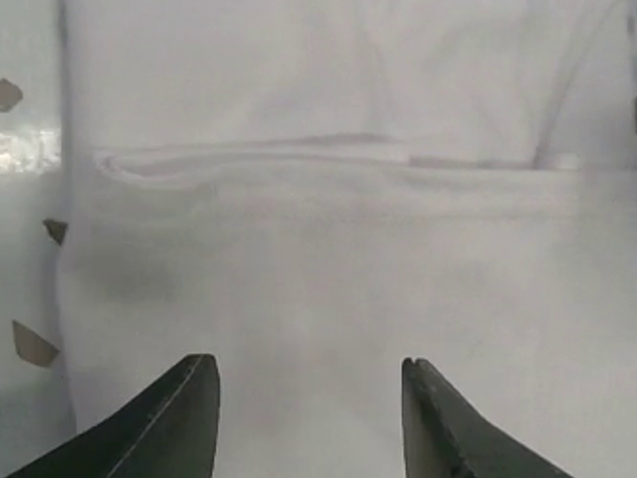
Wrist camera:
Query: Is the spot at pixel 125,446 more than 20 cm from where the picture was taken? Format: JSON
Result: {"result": false}
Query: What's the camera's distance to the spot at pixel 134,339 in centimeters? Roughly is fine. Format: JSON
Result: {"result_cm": 19}
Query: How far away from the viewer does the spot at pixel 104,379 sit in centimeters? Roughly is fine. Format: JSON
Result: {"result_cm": 19}
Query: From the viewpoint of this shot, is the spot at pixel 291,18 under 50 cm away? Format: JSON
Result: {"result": true}
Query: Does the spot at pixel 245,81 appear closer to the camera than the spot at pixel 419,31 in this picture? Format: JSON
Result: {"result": true}
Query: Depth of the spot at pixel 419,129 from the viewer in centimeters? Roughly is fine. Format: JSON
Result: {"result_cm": 25}
